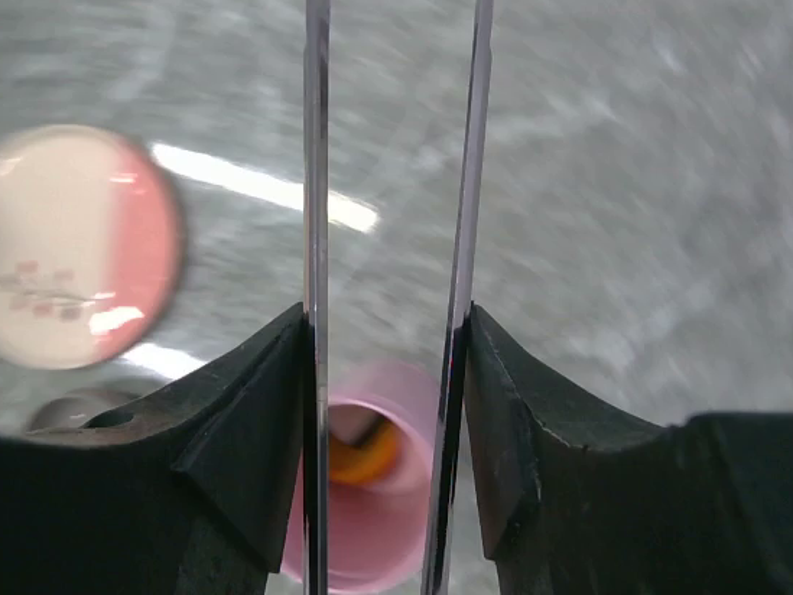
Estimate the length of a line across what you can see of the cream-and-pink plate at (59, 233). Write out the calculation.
True span ≈ 20.9 cm
Opposite edges: (61, 126), (61, 368)
Span in the image = 368 - 126 = 242 px
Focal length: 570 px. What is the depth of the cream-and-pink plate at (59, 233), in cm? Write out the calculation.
Distance = focal length · true span / span in the image = 570 · 20.9 / 242 = 49.2 cm
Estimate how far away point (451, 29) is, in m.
0.473
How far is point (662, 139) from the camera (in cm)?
44.8
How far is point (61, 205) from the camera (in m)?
0.491
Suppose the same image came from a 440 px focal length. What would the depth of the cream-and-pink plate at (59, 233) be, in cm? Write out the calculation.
Distance = focal length · true span / span in the image = 440 · 20.9 / 242 = 38.0 cm
